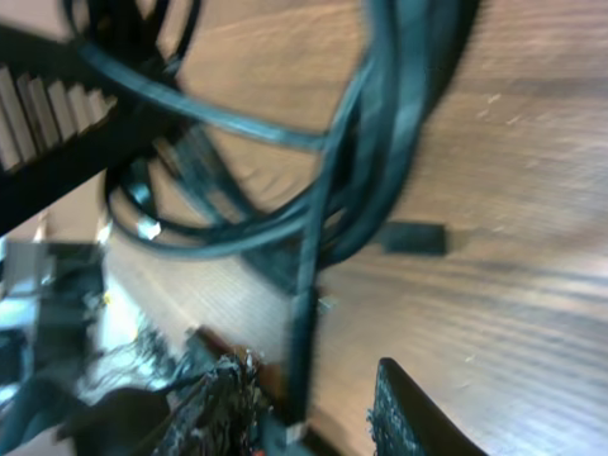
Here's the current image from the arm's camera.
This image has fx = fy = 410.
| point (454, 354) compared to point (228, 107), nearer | Point (454, 354). |
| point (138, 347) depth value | 3014 millimetres. |
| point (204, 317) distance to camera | 512 millimetres. |
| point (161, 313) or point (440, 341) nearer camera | Point (440, 341). |
